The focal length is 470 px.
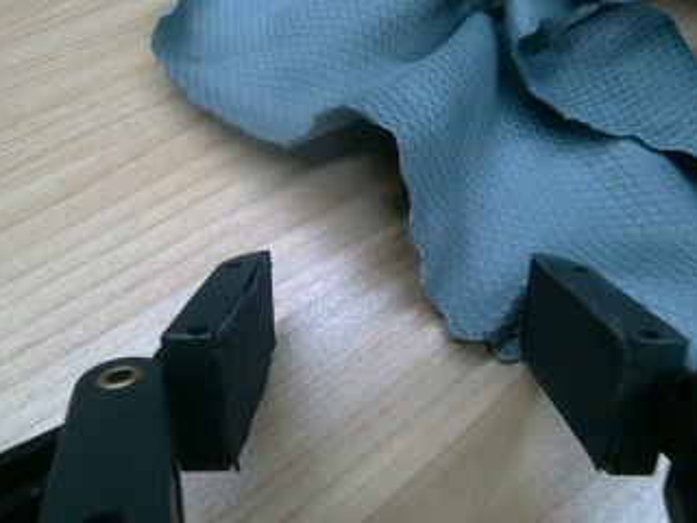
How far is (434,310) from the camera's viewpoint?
0.358 feet

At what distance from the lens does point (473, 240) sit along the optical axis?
102 mm

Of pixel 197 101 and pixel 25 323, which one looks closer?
pixel 25 323

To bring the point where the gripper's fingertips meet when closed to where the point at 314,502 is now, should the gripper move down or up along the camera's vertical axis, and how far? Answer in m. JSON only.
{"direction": "down", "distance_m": 0.039}

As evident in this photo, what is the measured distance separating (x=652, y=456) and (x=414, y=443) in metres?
0.043

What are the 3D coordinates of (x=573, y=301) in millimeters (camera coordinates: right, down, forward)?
(36, 6, 75)

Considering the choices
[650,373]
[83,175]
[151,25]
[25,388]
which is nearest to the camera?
[650,373]

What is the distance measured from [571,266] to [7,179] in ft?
0.482

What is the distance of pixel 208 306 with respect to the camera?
73mm

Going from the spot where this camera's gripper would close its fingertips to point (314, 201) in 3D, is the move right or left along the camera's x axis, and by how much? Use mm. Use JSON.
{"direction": "left", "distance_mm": 20}

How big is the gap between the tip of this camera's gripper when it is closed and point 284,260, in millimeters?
28

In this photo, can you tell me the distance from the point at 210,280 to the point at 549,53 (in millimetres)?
126

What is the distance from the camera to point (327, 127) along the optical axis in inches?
5.06

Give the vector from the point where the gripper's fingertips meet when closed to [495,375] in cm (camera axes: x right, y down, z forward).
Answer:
(2.1, 1.7, -1.0)

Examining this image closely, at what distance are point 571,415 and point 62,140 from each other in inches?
5.92

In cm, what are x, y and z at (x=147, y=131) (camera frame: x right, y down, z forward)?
(-6.0, -3.9, 14.2)

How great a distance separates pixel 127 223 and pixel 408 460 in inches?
3.61

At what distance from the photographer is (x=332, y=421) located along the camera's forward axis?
9.9 cm

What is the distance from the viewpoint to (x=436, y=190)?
98mm

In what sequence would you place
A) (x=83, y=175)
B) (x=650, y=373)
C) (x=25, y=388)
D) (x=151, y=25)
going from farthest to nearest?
(x=151, y=25)
(x=83, y=175)
(x=25, y=388)
(x=650, y=373)

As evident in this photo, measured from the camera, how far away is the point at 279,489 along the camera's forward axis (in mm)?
92

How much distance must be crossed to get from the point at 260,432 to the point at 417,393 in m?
0.034

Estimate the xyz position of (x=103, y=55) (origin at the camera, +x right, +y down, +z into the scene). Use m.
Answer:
(-0.083, -0.070, 0.161)

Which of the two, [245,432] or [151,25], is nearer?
[245,432]

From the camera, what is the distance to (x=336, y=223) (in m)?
0.124

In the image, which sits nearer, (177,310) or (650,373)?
(650,373)

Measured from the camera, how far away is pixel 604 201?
107 millimetres
